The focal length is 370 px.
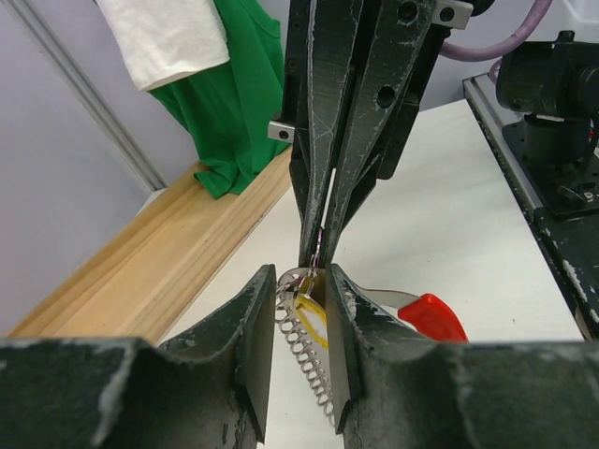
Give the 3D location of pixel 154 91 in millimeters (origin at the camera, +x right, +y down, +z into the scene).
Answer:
(-269, -237, 648)

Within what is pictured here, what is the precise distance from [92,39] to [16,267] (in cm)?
45.4

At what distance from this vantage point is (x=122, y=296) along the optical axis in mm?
570

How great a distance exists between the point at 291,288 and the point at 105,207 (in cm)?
74.2

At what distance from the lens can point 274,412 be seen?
336 millimetres

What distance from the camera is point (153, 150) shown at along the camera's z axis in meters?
0.86

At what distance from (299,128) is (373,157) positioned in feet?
0.14

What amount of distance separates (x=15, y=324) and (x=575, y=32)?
782 millimetres

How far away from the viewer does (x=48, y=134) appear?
0.68 m

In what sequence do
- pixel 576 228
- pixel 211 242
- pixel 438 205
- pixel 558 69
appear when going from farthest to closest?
pixel 211 242
pixel 438 205
pixel 576 228
pixel 558 69

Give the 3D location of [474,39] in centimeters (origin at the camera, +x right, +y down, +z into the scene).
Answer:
(29.6, -32.3, 63.4)

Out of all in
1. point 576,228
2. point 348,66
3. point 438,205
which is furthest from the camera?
point 438,205

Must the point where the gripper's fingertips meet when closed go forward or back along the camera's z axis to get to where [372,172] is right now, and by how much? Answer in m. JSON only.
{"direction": "forward", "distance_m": 0.057}

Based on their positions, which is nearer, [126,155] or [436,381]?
[436,381]

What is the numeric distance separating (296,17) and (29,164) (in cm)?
67.2

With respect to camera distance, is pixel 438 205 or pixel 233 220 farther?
pixel 233 220

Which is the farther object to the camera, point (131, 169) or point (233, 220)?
point (131, 169)

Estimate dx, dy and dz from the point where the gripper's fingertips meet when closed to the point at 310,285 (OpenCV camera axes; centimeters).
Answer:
(0.5, 0.8, 0.9)

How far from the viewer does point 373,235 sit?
46.4 centimetres

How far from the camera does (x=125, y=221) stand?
813 mm

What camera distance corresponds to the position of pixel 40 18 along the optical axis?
0.69 meters

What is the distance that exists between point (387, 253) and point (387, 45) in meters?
0.31

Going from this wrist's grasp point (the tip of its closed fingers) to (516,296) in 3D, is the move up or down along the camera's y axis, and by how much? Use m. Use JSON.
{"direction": "down", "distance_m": 0.048}

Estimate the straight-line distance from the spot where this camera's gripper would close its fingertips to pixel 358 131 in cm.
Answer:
6.4

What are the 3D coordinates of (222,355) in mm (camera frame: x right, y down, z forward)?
(-14, 23, 63)

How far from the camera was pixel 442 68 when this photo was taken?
678 millimetres

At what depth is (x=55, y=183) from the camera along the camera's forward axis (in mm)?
674
